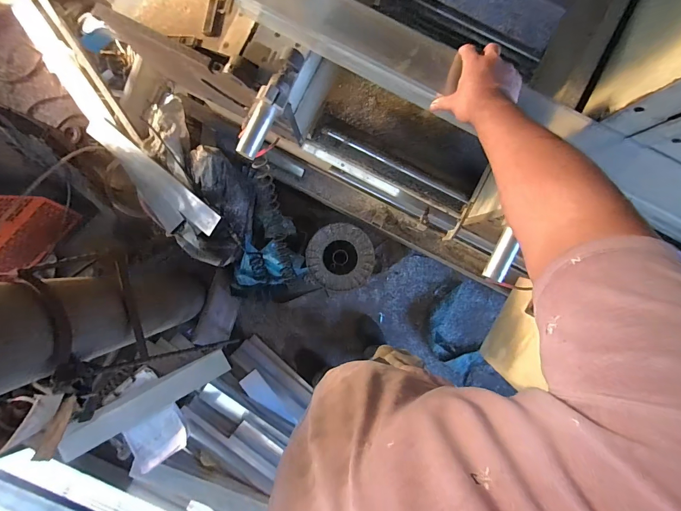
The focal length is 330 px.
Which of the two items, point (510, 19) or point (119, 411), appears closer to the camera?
point (119, 411)

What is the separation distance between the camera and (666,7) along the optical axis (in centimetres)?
54.4

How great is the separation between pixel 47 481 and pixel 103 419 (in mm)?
485

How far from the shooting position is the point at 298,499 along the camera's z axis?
35.2 cm

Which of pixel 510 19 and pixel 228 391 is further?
pixel 510 19

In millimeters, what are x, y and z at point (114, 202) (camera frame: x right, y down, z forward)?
(-903, -212, 1339)

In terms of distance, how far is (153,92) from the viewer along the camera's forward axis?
1.337 m

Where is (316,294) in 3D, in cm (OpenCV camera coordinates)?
(-10.0, 16.4, 141.5)

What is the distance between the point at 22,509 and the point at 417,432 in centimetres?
186.1

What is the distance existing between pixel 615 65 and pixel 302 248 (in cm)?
98.6

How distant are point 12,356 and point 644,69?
1.178 metres

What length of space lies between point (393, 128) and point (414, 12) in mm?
304

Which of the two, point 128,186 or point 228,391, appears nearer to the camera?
point 228,391

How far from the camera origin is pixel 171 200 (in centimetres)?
117.8

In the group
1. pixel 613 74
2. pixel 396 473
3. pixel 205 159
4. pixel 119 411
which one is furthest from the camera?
pixel 119 411

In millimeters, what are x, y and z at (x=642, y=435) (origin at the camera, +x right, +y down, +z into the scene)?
(149, 89, 165)

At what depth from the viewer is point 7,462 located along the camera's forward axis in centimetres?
130.2

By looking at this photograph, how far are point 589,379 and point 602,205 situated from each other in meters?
0.183

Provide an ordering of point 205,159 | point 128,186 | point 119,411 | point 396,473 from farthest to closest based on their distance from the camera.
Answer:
point 128,186
point 119,411
point 205,159
point 396,473

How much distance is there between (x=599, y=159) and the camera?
0.624 meters

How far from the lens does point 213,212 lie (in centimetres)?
111.7

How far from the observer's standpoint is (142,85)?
4.328 ft

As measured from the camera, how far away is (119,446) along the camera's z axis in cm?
118.9
